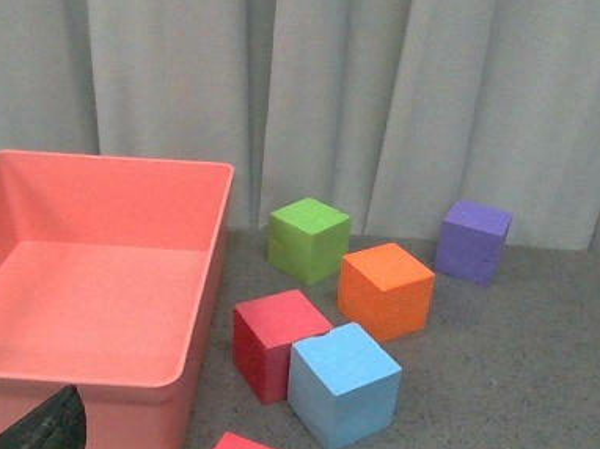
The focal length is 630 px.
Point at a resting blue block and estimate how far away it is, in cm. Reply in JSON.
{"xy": [343, 377], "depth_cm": 43.0}
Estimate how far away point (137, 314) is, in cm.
57.5
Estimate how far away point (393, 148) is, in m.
0.662
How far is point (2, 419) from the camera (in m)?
0.375
